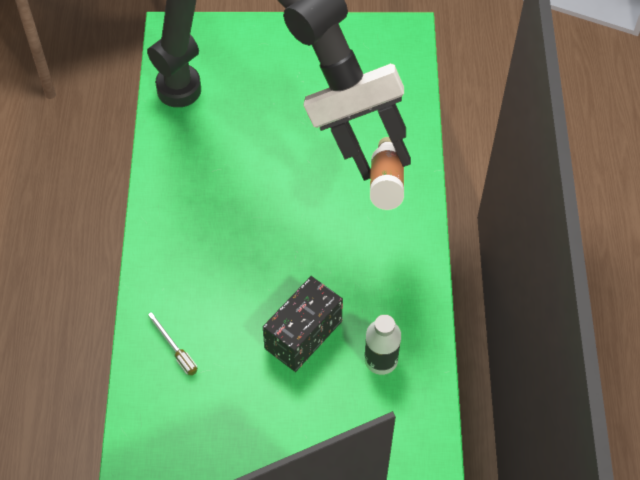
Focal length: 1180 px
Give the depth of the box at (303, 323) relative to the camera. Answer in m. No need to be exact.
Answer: 1.8
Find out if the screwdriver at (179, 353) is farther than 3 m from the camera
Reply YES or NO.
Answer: NO
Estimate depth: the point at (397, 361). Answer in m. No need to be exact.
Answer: 1.9
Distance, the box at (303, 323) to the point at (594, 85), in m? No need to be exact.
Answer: 1.6
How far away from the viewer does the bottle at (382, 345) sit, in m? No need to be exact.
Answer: 1.8
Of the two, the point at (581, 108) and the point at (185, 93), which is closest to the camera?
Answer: point at (185, 93)
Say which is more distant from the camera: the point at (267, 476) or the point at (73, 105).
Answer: point at (73, 105)
